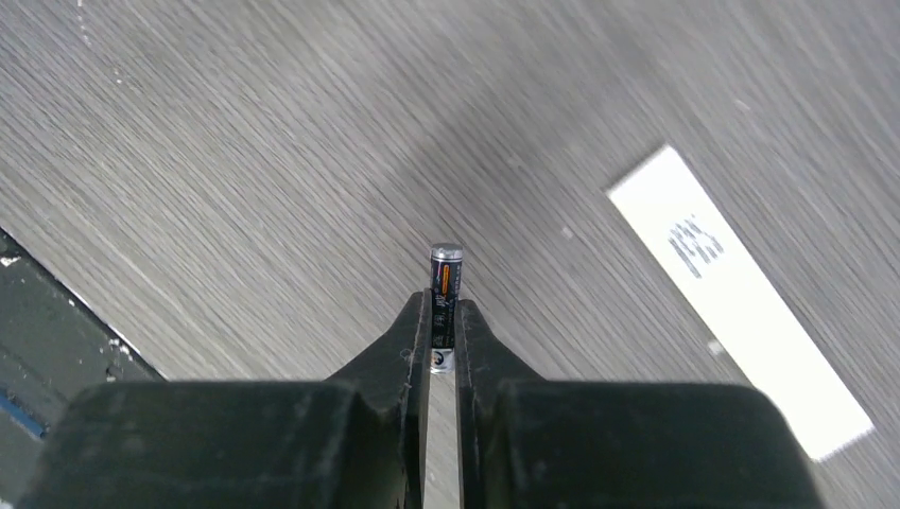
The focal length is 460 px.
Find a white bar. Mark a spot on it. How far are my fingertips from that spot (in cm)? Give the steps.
Where the fingertips would meet: at (443, 308), depth ~ 14.9 cm
White bar: at (660, 198), depth ~ 17.5 cm
Ahead = object depth - fingertip depth = 17.5 - 14.9 = 2.6 cm
Right of the fingertips ~ 8.3 cm
Down from the fingertips ~ -3.9 cm
Straight-line distance = sqrt(ahead**2 + right**2 + down**2) = sqrt(2.6**2 + 8.3**2 + (-3.9)**2) = 9.5 cm
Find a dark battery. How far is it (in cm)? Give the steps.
Pixel: (445, 251)
Edge pixels: (447, 244), (447, 370)
Span in the image = 370 - 244 = 126 px
Real span ~ 3.9 cm
Depth = focal length * real span / span in the image = 460 * 3.9 / 126 = 14.2 cm
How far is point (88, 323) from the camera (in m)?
0.19
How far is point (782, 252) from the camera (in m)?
0.18
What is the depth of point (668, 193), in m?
0.17
